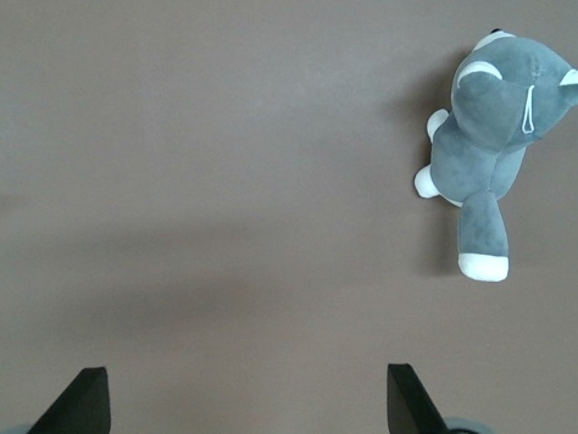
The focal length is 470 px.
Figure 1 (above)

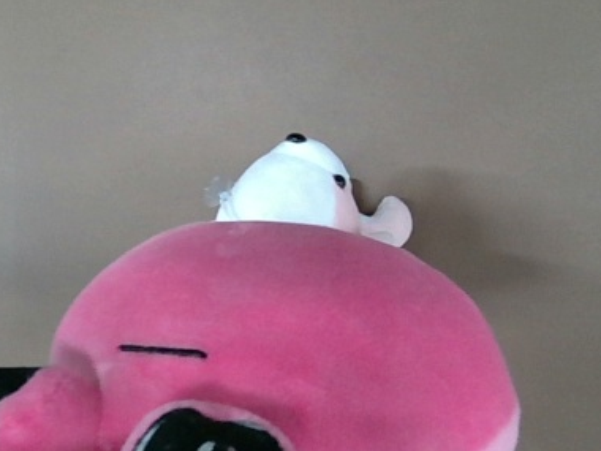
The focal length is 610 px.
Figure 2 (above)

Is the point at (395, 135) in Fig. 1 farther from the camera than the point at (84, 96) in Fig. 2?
No

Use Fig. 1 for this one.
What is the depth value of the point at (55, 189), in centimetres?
59.2 cm

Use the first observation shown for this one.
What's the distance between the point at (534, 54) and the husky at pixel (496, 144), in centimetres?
9.4 cm

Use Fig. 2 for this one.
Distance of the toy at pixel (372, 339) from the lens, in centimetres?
19.1 cm

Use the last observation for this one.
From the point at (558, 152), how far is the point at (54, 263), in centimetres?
59.5 cm

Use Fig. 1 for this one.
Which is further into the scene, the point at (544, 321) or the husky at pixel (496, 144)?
The point at (544, 321)

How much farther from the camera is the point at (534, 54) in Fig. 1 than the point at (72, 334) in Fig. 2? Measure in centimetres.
26.5 cm

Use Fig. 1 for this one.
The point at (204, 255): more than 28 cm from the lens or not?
Yes

